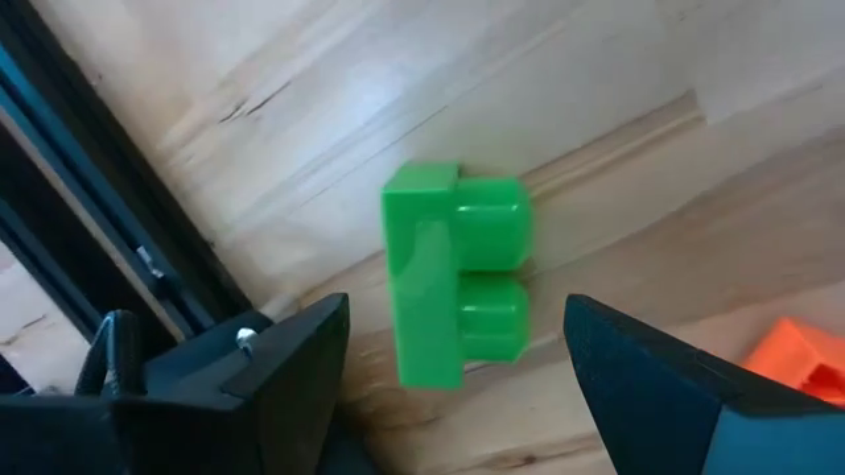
What is the projected distance from the fingertips to the bright green block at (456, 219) along the approach direction? Measure in mm. Answer in a sentence. Answer: Along the tool axis, the bright green block sits beyond the tool tip by 13 mm.
Sideways move to line up with the bright green block, please. Measure in mm. Answer in a sentence. Answer: The side-to-side move that centers the gripper on the bright green block is 2 mm left.
